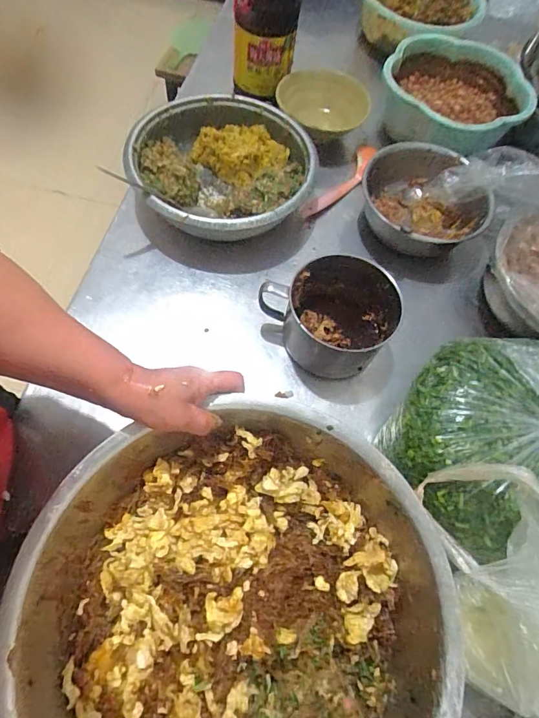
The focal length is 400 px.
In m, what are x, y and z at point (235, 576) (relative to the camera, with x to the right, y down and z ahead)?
(-0.035, 0.223, 0.411)

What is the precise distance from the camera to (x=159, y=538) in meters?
0.400

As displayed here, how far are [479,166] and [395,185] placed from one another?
0.136 metres

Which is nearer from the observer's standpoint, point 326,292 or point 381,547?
point 381,547

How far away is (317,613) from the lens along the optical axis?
39.4cm

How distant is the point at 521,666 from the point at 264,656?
9.97 inches

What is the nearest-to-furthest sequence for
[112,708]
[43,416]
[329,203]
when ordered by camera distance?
[112,708] < [43,416] < [329,203]

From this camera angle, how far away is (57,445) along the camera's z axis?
51.6 cm

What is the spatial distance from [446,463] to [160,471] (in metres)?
0.297

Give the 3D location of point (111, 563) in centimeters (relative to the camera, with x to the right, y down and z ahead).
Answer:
(-15.9, 20.6, 40.5)

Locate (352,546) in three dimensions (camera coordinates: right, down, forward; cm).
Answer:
(8.9, 20.1, 43.0)

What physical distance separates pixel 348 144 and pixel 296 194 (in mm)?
258

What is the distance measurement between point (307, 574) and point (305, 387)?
23.7cm

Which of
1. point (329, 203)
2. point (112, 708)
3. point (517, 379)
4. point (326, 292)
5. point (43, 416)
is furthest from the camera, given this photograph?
point (329, 203)

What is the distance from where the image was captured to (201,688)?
1.194ft

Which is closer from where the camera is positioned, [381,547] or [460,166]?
[381,547]

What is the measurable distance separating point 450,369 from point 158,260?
1.464 ft

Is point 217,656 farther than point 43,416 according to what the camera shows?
No

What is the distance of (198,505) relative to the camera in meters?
0.425

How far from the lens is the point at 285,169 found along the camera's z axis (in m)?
0.649

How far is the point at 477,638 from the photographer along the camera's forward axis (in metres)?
0.417

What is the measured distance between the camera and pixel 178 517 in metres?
0.424

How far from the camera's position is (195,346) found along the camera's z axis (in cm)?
58.1
